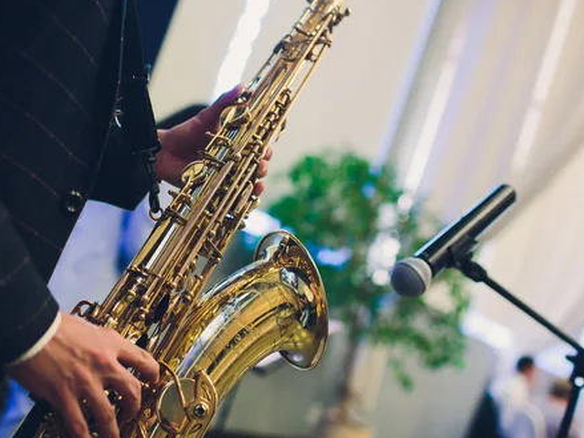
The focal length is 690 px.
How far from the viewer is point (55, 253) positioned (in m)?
1.16

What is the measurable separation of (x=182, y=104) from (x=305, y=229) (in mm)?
1074

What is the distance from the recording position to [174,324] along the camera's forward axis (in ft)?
4.91

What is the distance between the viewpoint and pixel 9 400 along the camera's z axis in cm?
318

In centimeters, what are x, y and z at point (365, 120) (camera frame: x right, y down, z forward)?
(56, -76, 529)

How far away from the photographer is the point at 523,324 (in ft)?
19.0

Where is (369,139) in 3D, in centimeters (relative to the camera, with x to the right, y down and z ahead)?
(60, -62, 536)

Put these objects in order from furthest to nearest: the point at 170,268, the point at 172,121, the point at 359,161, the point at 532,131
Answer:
1. the point at 532,131
2. the point at 359,161
3. the point at 172,121
4. the point at 170,268

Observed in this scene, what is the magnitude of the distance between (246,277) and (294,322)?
17 cm

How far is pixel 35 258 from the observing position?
44.4 inches

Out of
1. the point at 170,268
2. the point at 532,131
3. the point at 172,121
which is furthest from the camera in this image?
the point at 532,131

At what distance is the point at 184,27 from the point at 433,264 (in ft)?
9.88

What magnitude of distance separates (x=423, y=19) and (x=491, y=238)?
184 cm

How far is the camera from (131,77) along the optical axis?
1.34m

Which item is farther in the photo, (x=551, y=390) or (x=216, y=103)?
(x=551, y=390)

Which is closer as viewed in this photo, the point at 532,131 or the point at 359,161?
the point at 359,161

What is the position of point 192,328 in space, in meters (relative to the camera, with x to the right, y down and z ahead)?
(-0.22, 0.24, 1.52)

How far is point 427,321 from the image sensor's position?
5140mm

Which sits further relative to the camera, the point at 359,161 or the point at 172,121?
the point at 359,161

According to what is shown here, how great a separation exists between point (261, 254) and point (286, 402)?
332 cm

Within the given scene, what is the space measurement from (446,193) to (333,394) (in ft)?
6.12

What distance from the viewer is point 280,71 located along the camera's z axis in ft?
6.23

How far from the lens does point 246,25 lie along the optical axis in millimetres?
4379
